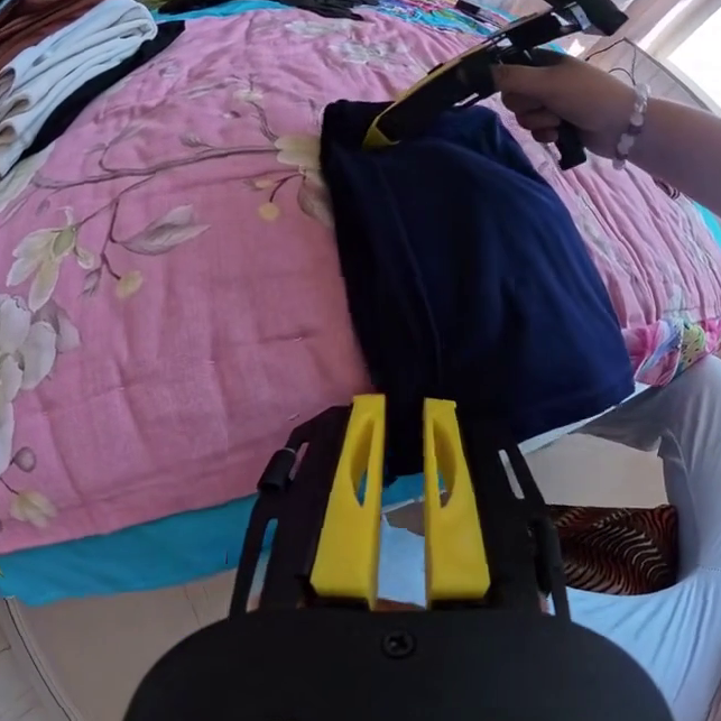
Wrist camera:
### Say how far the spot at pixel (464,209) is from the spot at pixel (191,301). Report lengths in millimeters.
179

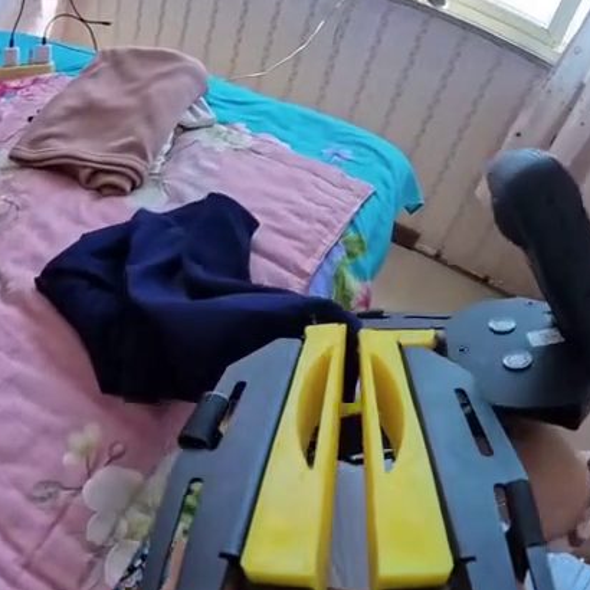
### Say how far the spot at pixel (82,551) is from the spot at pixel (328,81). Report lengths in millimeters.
1556

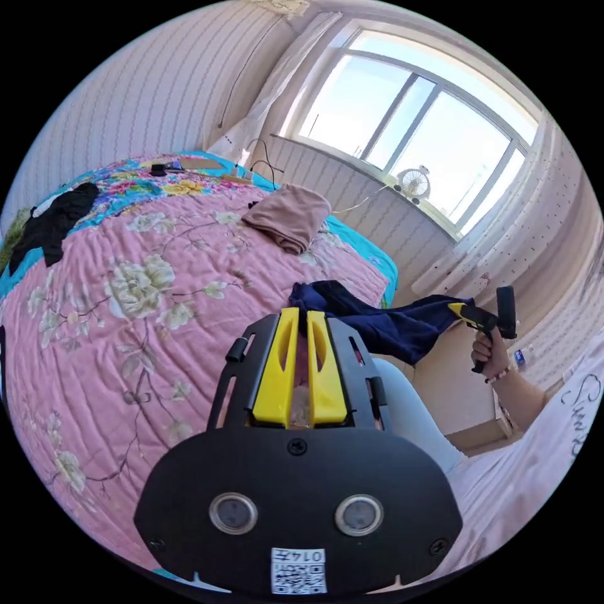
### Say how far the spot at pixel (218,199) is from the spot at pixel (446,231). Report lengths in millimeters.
1530

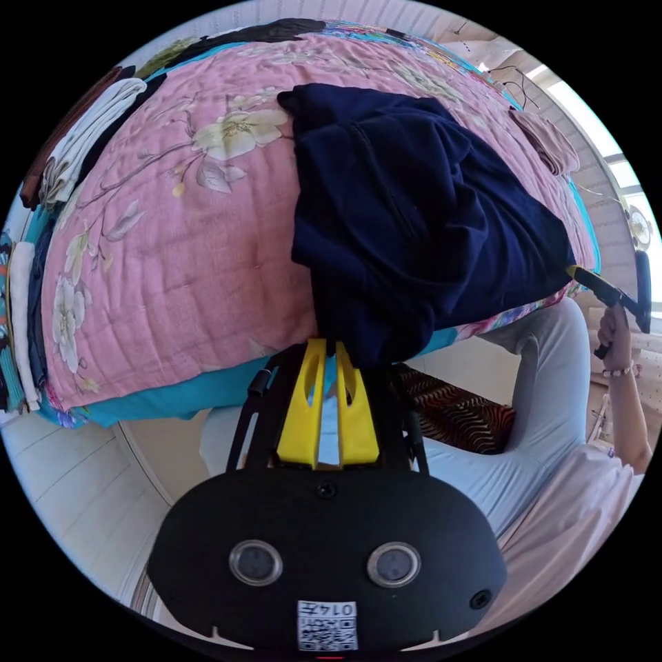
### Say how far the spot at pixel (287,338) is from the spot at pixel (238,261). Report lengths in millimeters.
71

